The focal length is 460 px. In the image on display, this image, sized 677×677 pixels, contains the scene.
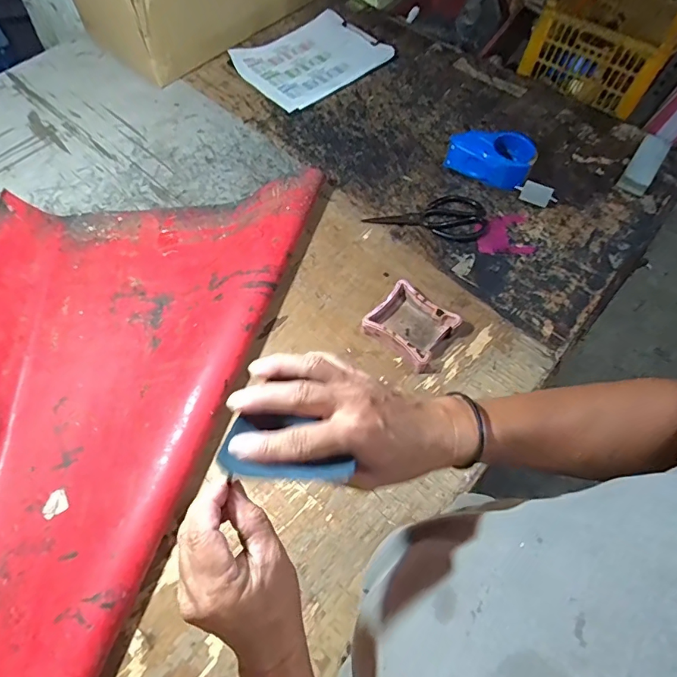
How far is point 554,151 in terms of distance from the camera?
2.878 feet

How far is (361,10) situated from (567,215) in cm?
68.5

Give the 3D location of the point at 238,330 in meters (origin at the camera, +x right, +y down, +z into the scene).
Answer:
(-0.145, -0.012, 0.661)

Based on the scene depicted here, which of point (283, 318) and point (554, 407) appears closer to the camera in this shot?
point (554, 407)

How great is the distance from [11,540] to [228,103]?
850 mm

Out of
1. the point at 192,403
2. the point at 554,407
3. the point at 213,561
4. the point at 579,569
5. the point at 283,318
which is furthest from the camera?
the point at 283,318

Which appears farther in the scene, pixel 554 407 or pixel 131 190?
pixel 131 190

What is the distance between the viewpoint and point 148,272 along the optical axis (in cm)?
75.5

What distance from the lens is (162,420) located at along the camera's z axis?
0.600m

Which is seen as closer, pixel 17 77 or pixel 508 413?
pixel 508 413

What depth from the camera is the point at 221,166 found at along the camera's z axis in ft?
2.862

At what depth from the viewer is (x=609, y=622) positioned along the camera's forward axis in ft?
0.680

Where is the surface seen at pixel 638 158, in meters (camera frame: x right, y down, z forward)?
(0.585, -0.351, 0.892)

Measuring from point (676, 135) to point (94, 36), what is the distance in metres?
1.199

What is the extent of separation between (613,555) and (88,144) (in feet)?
3.335

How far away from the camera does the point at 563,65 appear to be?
1.000 meters

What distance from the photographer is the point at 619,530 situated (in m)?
0.230

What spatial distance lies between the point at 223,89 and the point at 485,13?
671 millimetres

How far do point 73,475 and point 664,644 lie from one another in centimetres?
62.4

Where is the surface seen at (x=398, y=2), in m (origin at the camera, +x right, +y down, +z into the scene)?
(0.151, -0.842, 1.146)

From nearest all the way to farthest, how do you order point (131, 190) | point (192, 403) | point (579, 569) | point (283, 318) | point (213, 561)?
point (579, 569), point (213, 561), point (192, 403), point (283, 318), point (131, 190)

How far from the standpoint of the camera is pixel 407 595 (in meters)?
0.344

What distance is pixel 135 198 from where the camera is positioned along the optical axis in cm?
82.5
